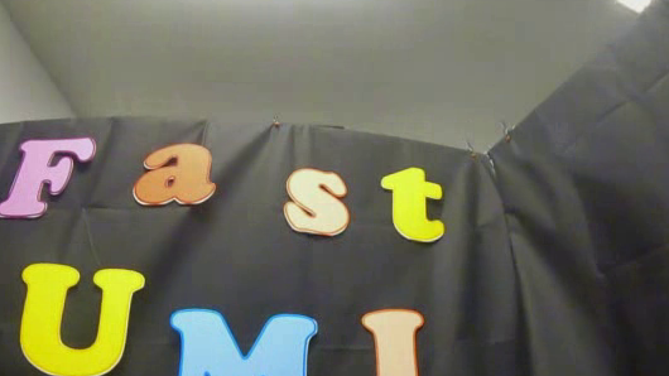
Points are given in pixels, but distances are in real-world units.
**Next, the distance between pixel <189, 295> and pixel <104, 343>. Roughly is fine.**
about 26 cm

**What's the range from the camera to pixel <580, 213>? Roughly is fine.**
about 99 cm

**Camera-to-pixel <229, 341> range? Roughly is fine.**
about 86 cm

**Give me the range from the camera to pixel <189, 295>. Roughly is fine.**
about 92 cm

**How far does pixel <380, 104> lie from the point of view of this shot? Roughly is fine.**
about 299 cm

